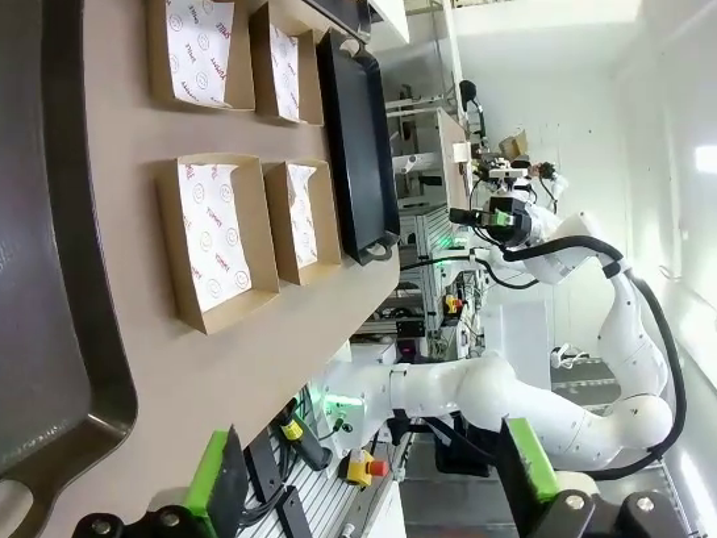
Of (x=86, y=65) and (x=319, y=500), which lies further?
(x=319, y=500)

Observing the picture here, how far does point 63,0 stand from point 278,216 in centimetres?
33.4

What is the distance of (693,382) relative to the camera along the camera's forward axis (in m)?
3.10

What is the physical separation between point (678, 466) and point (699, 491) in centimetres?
53.9

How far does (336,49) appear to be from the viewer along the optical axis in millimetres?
723

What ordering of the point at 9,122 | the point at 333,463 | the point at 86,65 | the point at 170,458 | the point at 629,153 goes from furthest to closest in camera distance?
the point at 629,153
the point at 333,463
the point at 170,458
the point at 86,65
the point at 9,122

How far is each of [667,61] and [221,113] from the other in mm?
4066

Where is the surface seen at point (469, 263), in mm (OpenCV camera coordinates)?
(655, -32, 2777)

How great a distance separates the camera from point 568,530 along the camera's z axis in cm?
7.7

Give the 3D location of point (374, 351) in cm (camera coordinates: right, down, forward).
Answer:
(7.8, 41.8, 238.0)

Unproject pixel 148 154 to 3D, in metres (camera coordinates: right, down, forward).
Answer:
(-0.170, -0.092, 0.352)

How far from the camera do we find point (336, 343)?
69.2 cm

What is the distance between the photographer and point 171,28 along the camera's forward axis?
37.2 centimetres

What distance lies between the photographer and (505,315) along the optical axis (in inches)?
108.44

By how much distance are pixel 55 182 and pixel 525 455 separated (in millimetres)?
296

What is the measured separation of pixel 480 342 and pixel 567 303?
159.8 centimetres

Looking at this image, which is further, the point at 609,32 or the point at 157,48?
the point at 609,32

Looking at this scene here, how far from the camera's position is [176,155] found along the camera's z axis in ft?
1.27

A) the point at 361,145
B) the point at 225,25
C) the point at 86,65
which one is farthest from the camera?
the point at 361,145

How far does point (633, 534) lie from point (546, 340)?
2.82m

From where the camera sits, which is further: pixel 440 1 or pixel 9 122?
pixel 440 1

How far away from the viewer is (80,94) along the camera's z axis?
9.87 inches

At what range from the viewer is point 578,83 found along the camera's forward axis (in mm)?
3969
